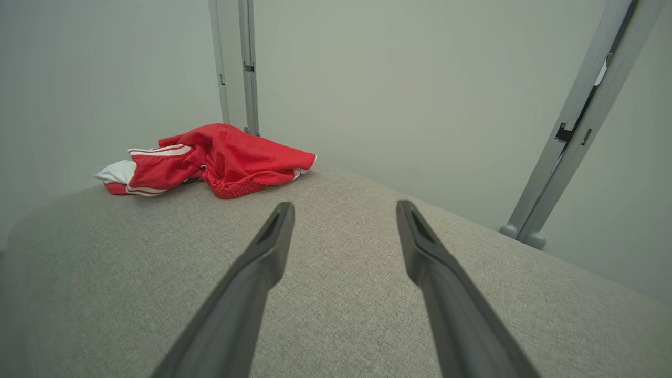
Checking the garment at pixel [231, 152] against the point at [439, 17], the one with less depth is the garment at pixel [231, 152].
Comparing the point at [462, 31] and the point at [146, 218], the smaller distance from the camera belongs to the point at [146, 218].
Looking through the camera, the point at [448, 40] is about 0.557 m away.
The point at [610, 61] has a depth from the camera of 0.431 m.
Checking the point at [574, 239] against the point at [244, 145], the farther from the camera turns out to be the point at [574, 239].
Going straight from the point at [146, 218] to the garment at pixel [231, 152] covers 0.139 m.
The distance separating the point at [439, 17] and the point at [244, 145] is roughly 0.498 m.
